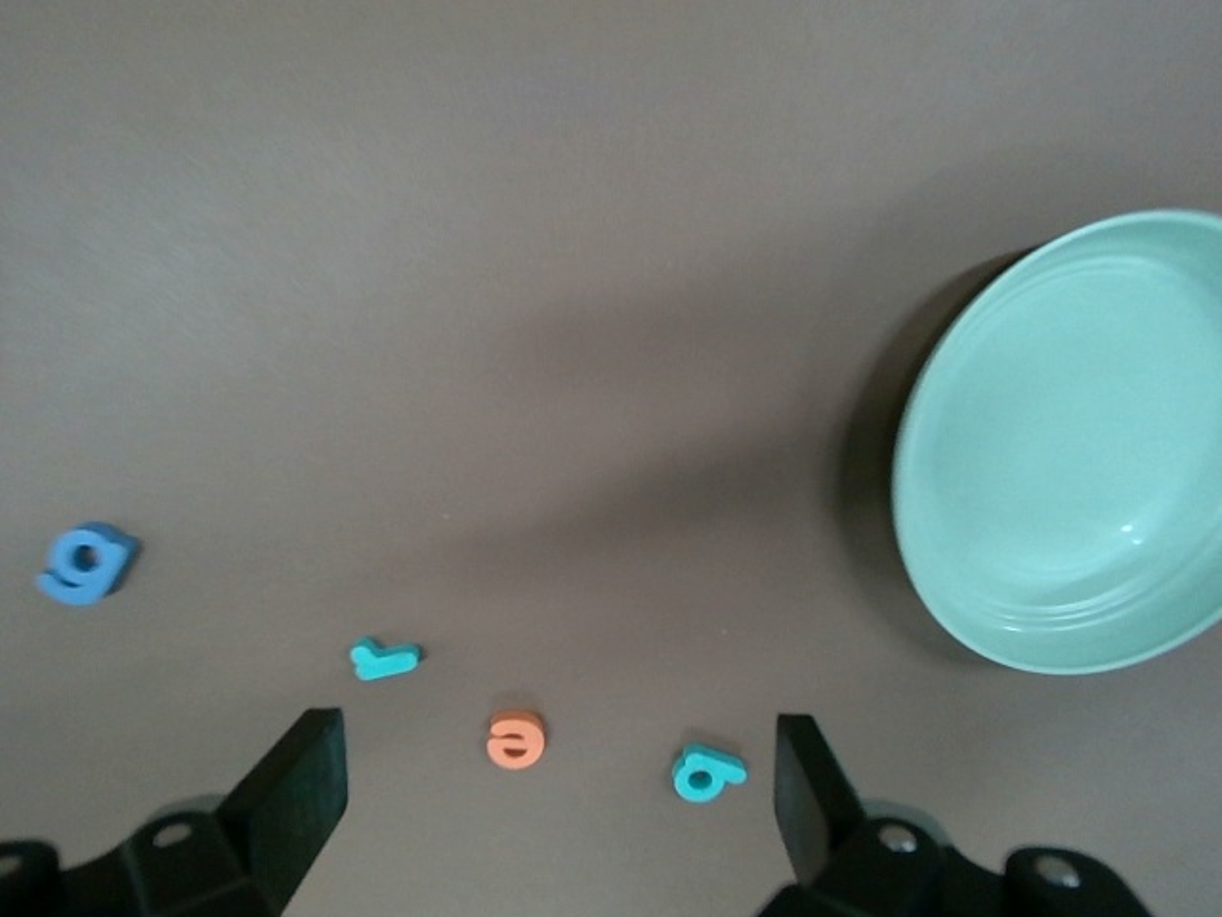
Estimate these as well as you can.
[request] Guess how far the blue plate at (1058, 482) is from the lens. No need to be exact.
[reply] 33 cm
